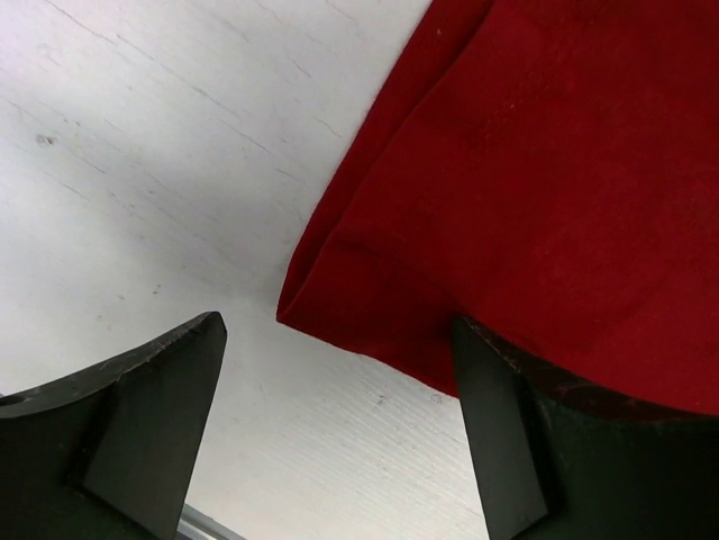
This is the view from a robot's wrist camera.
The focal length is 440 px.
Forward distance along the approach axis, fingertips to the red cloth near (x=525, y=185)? It's 23mm.
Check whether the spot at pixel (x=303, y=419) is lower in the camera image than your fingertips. Yes.
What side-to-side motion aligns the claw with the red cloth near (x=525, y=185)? I'd say 57mm to the right.
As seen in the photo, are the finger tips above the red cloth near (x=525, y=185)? No.
